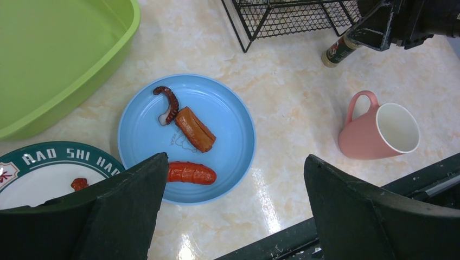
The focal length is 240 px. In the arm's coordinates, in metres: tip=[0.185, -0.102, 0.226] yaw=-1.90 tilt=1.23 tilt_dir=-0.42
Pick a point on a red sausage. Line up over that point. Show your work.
Red sausage: pixel (186, 171)
Where the gripper would land: (197, 190)
Gap right in the picture: about -0.019 m
Gap up in the picture: about 0.023 m
Picture right, in the arm's axes = (cos(yaw), sin(yaw)) = (cos(-1.90), sin(-1.90)) = (-0.323, -0.946)
Picture up, in the arm's axes = (-sin(yaw), cos(yaw)) = (0.946, -0.323)
Move = gap right * picture right + gap up * picture up = -0.019 * (-0.323, -0.946) + 0.023 * (0.946, -0.323) = (0.028, 0.011) m
Target = tip + move = (0.185, -0.102) + (0.028, 0.011) = (0.213, -0.091) m
Length of the move = sqrt(0.028^2 + 0.011^2) = 0.030 m
Lined up to begin with (within 0.02 m)? 0.030 >= 0.02, so no
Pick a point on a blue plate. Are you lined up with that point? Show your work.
Blue plate: pixel (147, 138)
Where the gripper would land: (197, 190)
Gap right in the picture: about -0.077 m
Gap up in the picture: about 0.073 m
Picture right, in the arm's axes = (cos(yaw), sin(yaw)) = (cos(-1.90), sin(-1.90)) = (-0.323, -0.946)
Picture up, in the arm's axes = (-sin(yaw), cos(yaw)) = (0.946, -0.323)
Move = gap right * picture right + gap up * picture up = -0.077 * (-0.323, -0.946) + 0.073 * (0.946, -0.323) = (0.094, 0.049) m
Target = tip + move = (0.185, -0.102) + (0.094, 0.049) = (0.279, -0.053) m
Length of the move = sqrt(0.094^2 + 0.049^2) = 0.106 m
Lined up (within 0.02 m)? 0.106 >= 0.02, so no
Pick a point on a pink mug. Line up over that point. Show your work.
Pink mug: pixel (381, 135)
Where the gripper would land: (197, 190)
Gap right in the picture: about 0.251 m
Gap up in the picture: about 0.075 m
Picture right, in the arm's axes = (cos(yaw), sin(yaw)) = (cos(-1.90), sin(-1.90)) = (-0.323, -0.946)
Picture up, in the arm's axes = (-sin(yaw), cos(yaw)) = (0.946, -0.323)
Move = gap right * picture right + gap up * picture up = 0.251 * (-0.323, -0.946) + 0.075 * (0.946, -0.323) = (-0.010, -0.262) m
Target = tip + move = (0.185, -0.102) + (-0.010, -0.262) = (0.175, -0.364) m
Length of the move = sqrt((-0.010)^2 + (-0.262)^2) = 0.262 m
Lined up to begin with (within 0.02 m)? 0.262 >= 0.02, so no
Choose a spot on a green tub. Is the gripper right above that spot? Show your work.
Green tub: pixel (66, 37)
Where the gripper would land: (197, 190)
Gap right in the picture: about -0.216 m
Gap up in the picture: about 0.225 m
Picture right, in the arm's axes = (cos(yaw), sin(yaw)) = (cos(-1.90), sin(-1.90)) = (-0.323, -0.946)
Picture up, in the arm's axes = (-sin(yaw), cos(yaw)) = (0.946, -0.323)
Move = gap right * picture right + gap up * picture up = -0.216 * (-0.323, -0.946) + 0.225 * (0.946, -0.323) = (0.283, 0.132) m
Target = tip + move = (0.185, -0.102) + (0.283, 0.132) = (0.468, 0.030) m
Length of the move = sqrt(0.283^2 + 0.132^2) = 0.312 m
Lined up (within 0.02 m)? 0.312 >= 0.02, so no
